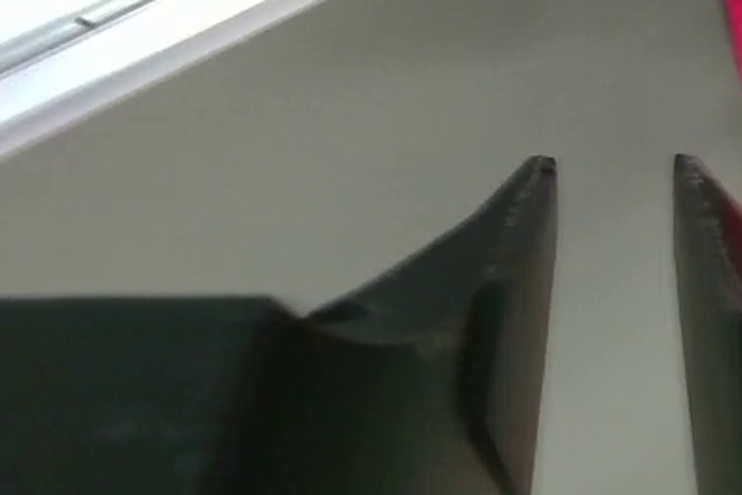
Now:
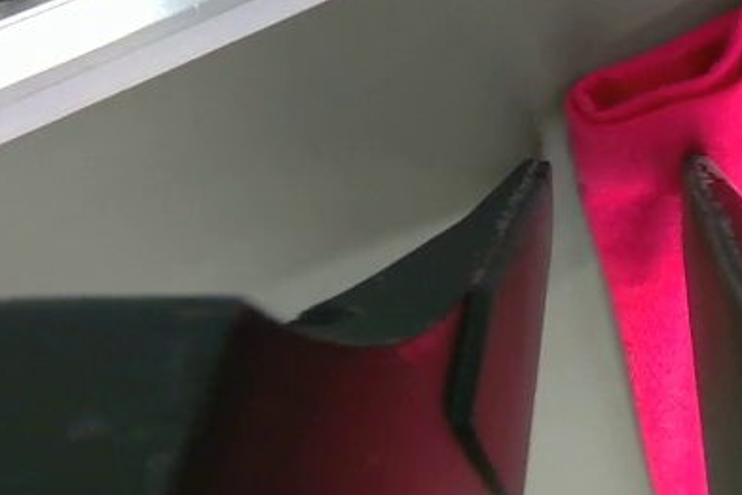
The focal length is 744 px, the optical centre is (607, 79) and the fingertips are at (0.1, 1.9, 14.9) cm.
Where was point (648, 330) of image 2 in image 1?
out of view
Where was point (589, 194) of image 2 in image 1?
out of view
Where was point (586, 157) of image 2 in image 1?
[739, 30]
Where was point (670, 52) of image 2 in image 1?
out of view
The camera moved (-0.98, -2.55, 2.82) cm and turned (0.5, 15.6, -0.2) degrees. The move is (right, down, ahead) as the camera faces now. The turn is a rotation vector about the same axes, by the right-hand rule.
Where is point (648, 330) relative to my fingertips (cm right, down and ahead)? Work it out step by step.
Match in image 1: out of view, so can't triangulate
Estimated depth ≈ 17.9 cm
Right of the camera = (x - centre x) × depth / focal length = (648 - 607) × 17.9 / 744 = 1.0 cm
Down from the camera = (y - centre y) × depth / focal length = (330 - 79) × 17.9 / 744 = 6.0 cm
Offset = (right, down, depth) - fingertips = (1.0, 6.0, 17.9) - (0.1, 1.9, 14.9) = (0.9, 4.1, 3.0) cm
Between the fingers? no
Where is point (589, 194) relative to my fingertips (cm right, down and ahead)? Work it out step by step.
Match in image 1: out of view, so can't triangulate
Estimated depth ≈ 15.4 cm
Right of the camera = (x - centre x) × depth / focal length = (589 - 607) × 15.4 / 744 = -0.4 cm
Down from the camera = (y - centre y) × depth / focal length = (194 - 79) × 15.4 / 744 = 2.4 cm
Offset = (right, down, depth) - fingertips = (-0.4, 2.4, 15.4) - (0.1, 1.9, 14.9) = (-0.5, 0.5, 0.5) cm
Between the fingers? yes
